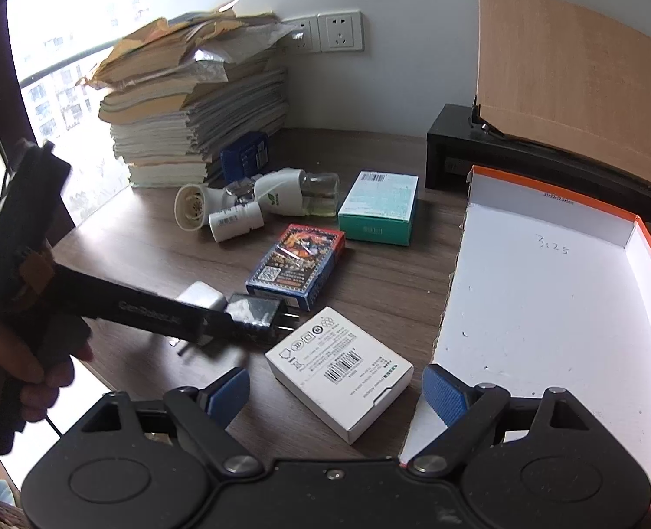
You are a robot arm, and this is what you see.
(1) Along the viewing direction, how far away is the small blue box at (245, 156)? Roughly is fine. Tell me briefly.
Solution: It's 44 cm away.
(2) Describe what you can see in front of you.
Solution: A dark wooden desk by a window holds a stack of papers, several small boxes, some bottles, a plug adapter and a large shallow white box, with a hand holding a black device on the left and black gripper parts with blue pads in the foreground.
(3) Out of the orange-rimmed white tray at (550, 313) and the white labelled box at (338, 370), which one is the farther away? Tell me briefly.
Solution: The orange-rimmed white tray sits farther back.
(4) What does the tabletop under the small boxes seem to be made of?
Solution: Wood or wood-look laminate
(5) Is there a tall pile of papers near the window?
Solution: Yes, there is.
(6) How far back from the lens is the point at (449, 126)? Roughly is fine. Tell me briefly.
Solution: I'd say 37 cm.
